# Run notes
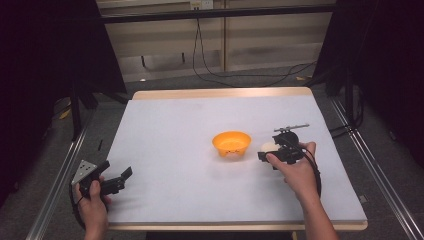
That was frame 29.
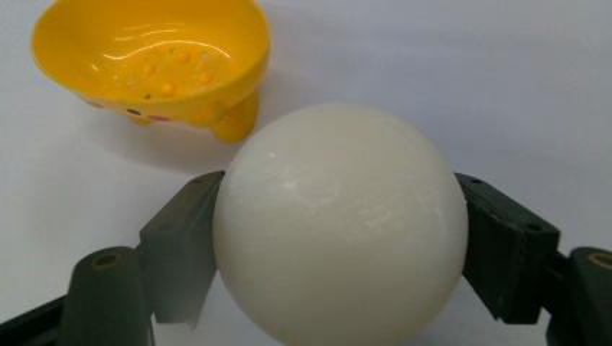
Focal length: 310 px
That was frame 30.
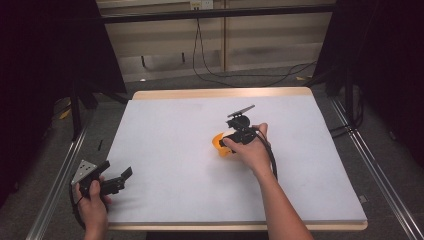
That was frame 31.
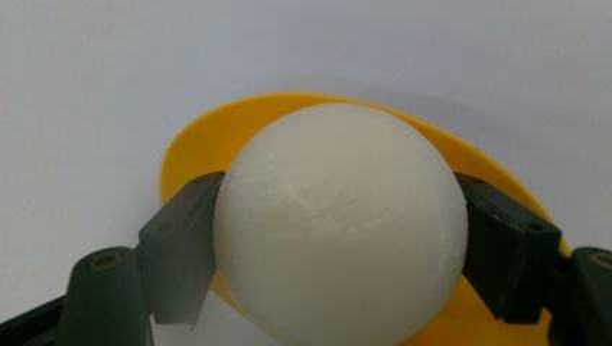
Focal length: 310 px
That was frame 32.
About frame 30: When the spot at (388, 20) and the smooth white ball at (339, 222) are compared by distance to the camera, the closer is the smooth white ball at (339, 222).
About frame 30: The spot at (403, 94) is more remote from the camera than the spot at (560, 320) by 11.1 cm.
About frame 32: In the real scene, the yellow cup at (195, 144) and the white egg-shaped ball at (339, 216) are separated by 7.0 cm, point to point.
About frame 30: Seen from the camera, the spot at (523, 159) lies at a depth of 15.2 cm.
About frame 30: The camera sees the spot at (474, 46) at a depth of 17.6 cm.
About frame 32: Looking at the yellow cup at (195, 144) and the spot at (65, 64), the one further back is the spot at (65, 64).
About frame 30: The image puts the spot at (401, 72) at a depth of 17.8 cm.
